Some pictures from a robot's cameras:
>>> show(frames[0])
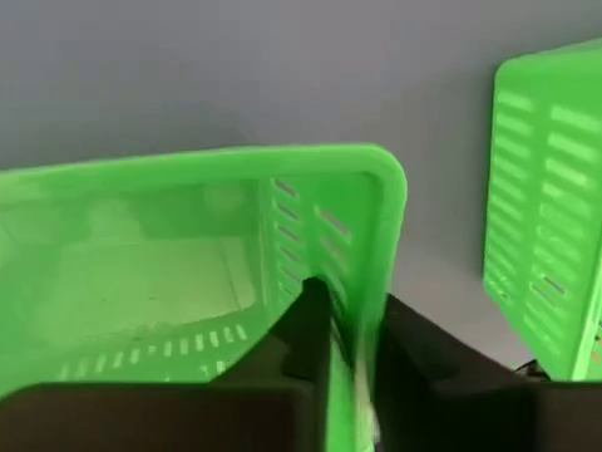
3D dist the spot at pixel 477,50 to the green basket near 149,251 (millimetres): 125
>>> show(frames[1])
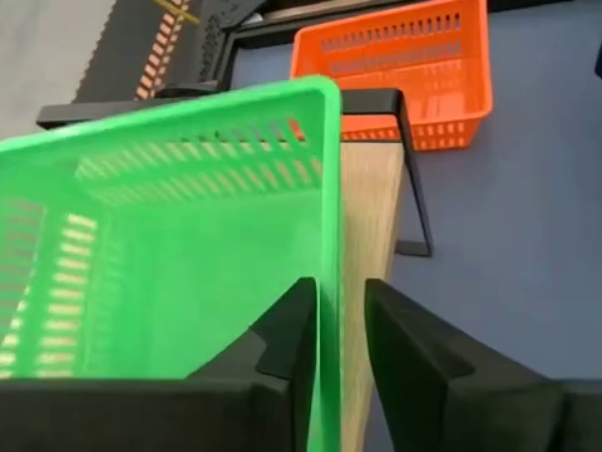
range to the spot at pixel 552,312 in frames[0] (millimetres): 124
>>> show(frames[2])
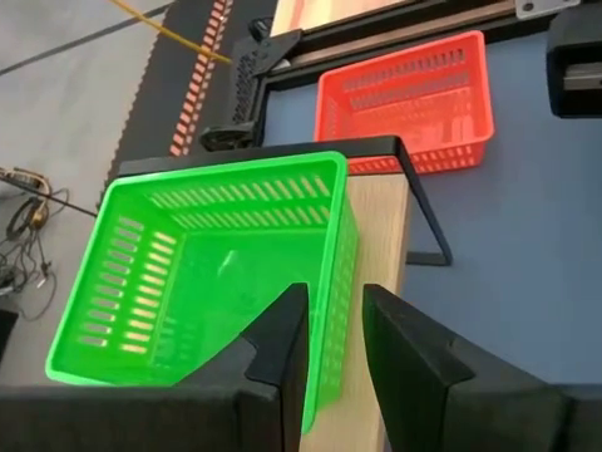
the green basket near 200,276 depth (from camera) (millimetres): 263
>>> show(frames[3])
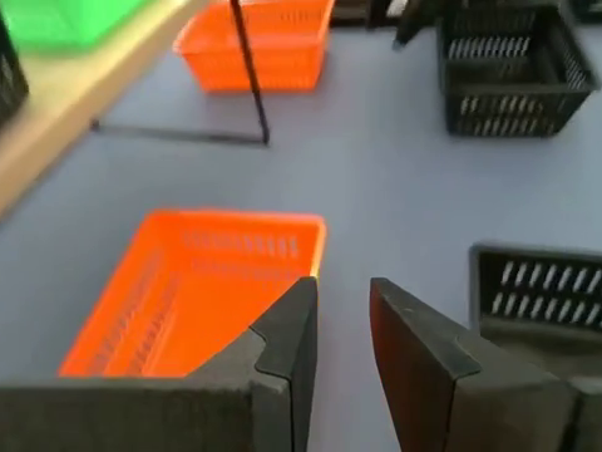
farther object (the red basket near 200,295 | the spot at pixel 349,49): spot at pixel 349,49
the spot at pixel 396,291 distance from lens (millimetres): 95
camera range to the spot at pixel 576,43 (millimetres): 320
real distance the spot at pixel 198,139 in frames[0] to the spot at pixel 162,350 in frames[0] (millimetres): 71
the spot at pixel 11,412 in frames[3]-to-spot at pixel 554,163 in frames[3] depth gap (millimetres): 282
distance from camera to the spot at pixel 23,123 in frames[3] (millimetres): 169
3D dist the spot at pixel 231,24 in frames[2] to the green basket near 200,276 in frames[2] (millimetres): 2141
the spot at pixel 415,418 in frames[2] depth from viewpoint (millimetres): 72
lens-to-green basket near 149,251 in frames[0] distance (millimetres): 121
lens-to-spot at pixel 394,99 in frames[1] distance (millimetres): 147
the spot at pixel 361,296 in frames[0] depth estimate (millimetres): 80
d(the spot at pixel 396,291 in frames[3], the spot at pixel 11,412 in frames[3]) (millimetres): 77
